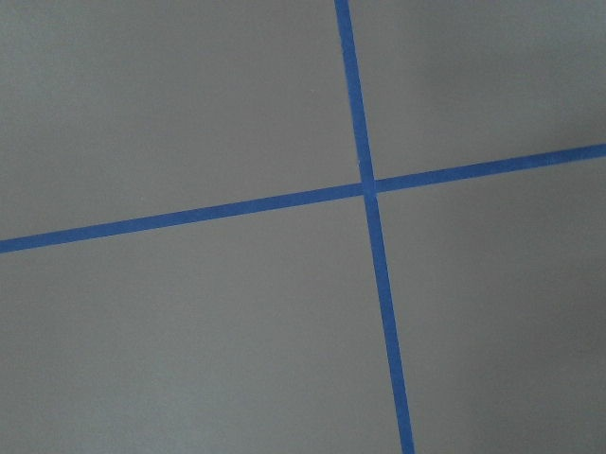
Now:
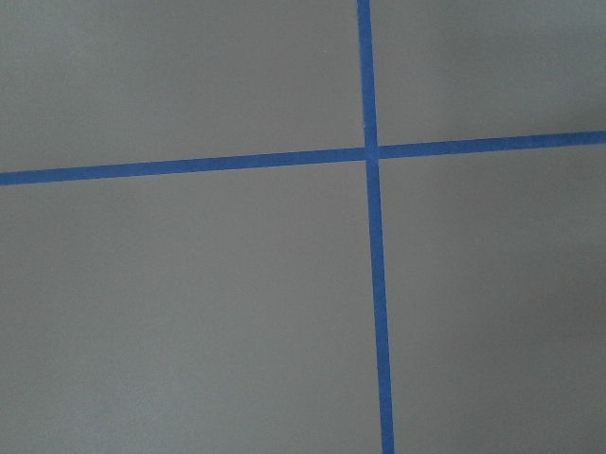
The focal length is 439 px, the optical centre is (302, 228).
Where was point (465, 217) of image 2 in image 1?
[469, 243]
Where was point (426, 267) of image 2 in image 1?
[434, 297]
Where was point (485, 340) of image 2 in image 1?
[501, 365]
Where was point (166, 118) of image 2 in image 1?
[158, 172]
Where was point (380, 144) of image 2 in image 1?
[376, 178]
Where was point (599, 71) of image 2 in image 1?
[594, 83]
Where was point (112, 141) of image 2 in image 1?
[106, 199]
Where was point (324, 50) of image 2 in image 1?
[311, 89]
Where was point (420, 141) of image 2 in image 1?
[417, 171]
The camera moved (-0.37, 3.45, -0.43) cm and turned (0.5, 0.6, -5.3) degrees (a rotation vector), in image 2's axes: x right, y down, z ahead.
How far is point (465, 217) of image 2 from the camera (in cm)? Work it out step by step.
Match in image 1: (469, 243)
Lens distortion: small
Without the rotation = (469, 243) rotated by (-0.5, -0.6, 5.3) degrees = (462, 262)
Shift in y = 262 - 217 = 45 px
Pixels from centre = 262 - 228 = 34 px
Depth = (focal length × move down - pixels from centre × move ahead) / shift = (439 × 3.45 - 34 × (-0.43)) / 45 = (1514.55 - (-14.62)) / 45 = 1529.17 / 45 = 34.0 cm
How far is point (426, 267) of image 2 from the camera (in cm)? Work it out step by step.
Match in image 1: (434, 297)
Lens distortion: small
Without the rotation = (434, 297) rotated by (-0.5, -0.6, 5.3) degrees = (422, 312)
Shift in y = 312 - 267 = 45 px
Pixels from centre = 312 - 228 = 84 px
Depth = (focal length × move down - pixels from centre × move ahead) / shift = (439 × 3.45 - 84 × (-0.43)) / 45 = (1514.55 - (-36.12)) / 45 = 1550.67 / 45 = 34.5 cm
